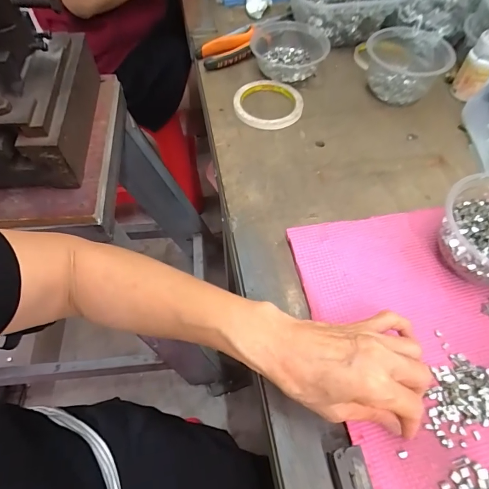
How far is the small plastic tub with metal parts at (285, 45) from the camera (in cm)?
56.2
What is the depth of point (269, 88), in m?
0.510
